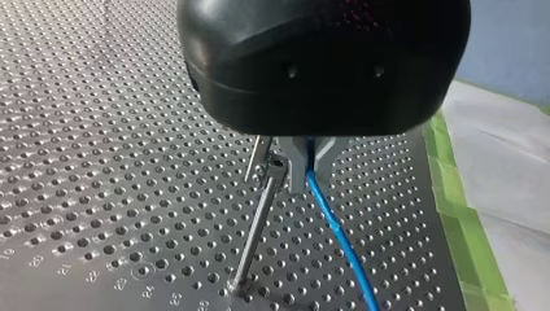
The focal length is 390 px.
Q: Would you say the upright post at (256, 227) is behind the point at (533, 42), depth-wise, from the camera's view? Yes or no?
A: No.
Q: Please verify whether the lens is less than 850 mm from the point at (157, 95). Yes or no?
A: Yes.
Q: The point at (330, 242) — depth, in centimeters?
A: 36 cm.
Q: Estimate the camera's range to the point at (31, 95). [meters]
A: 0.41 m.
